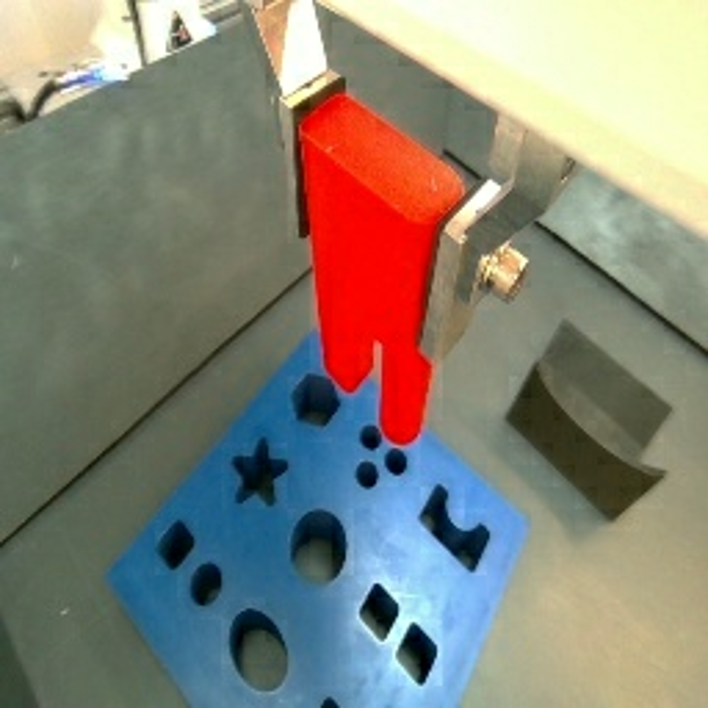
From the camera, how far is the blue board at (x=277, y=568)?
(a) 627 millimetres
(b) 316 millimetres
b
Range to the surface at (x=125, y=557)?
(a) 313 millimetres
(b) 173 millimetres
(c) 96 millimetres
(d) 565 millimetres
a
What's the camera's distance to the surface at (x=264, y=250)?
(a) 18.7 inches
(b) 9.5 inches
a
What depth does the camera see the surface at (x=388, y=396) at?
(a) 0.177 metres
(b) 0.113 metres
a
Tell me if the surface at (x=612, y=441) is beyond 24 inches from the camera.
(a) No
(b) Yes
a
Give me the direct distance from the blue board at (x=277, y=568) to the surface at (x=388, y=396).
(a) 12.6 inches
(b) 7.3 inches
b
